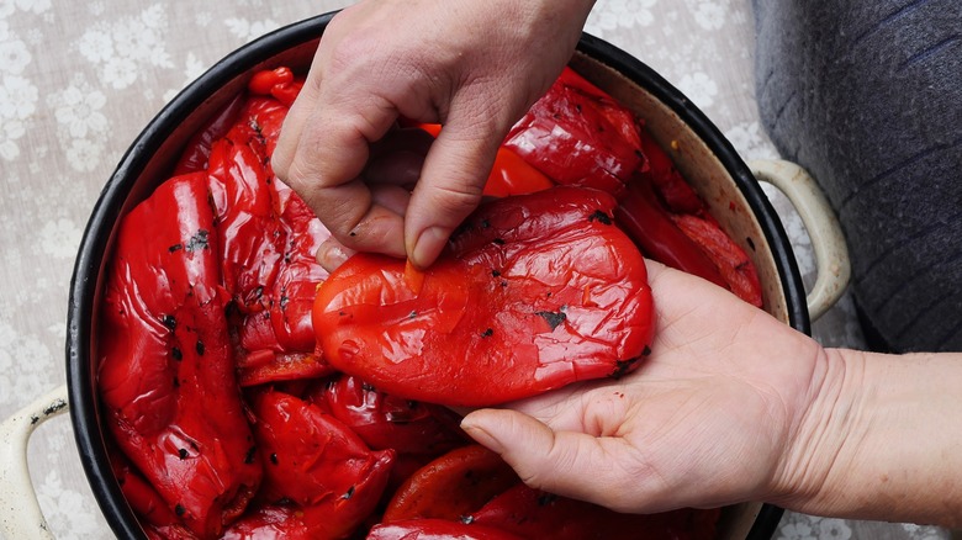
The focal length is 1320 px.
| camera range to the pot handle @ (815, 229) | 52.4 cm |
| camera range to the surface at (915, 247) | 54.2 cm |
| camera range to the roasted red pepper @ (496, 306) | 45.1 cm |
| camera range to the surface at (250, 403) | 49.3 cm |
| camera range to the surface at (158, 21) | 60.2 cm |
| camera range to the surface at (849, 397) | 43.5 cm |
